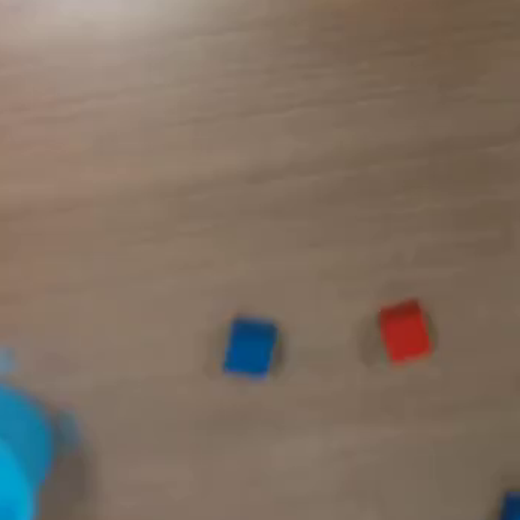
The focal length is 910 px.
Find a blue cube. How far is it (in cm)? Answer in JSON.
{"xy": [252, 346], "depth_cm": 52.5}
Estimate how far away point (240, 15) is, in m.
0.493
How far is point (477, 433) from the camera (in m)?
0.581
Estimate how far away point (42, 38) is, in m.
0.494
